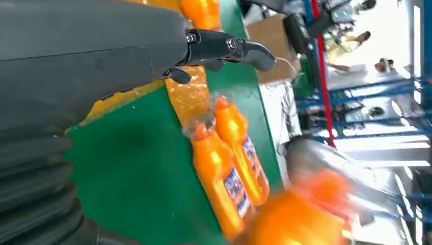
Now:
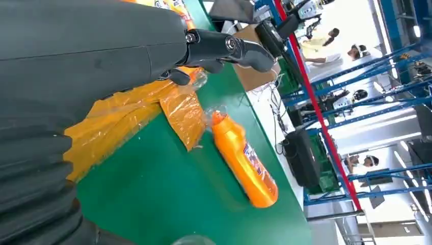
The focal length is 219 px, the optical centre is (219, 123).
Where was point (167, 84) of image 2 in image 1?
hidden
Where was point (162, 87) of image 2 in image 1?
hidden
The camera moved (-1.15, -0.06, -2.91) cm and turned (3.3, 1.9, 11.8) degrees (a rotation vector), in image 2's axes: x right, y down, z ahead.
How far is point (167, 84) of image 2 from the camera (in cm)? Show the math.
Match in image 1: hidden, so can't triangulate
Estimated depth ≈ 45.6 cm
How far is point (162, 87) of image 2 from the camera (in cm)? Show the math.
Match in image 1: hidden, so can't triangulate
Estimated depth ≈ 44.1 cm
